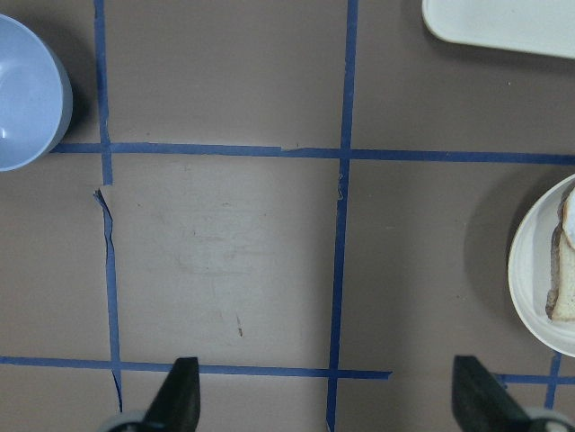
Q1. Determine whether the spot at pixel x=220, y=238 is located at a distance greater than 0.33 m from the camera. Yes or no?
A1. yes

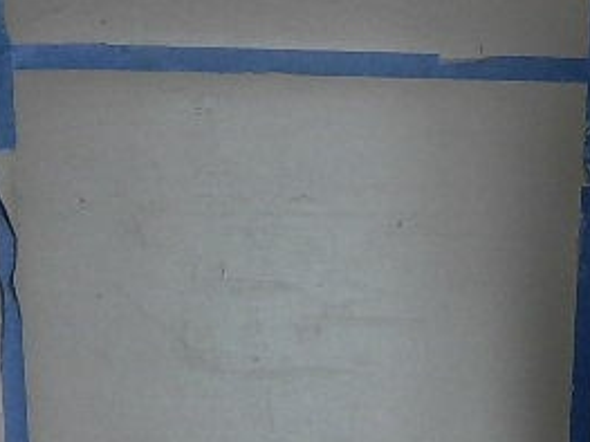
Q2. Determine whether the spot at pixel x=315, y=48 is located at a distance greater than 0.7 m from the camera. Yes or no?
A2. no

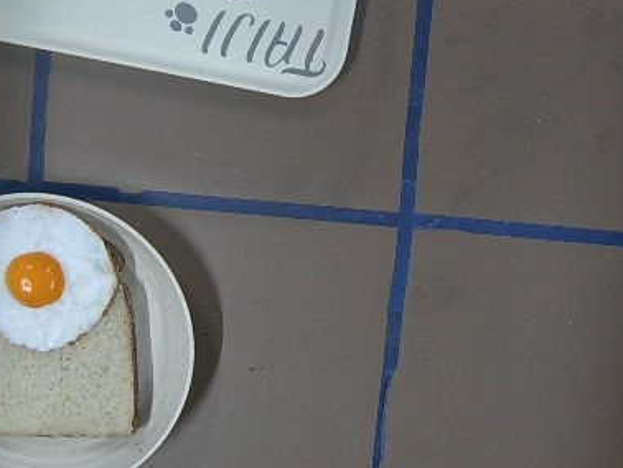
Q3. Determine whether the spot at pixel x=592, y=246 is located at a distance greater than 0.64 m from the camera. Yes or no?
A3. no

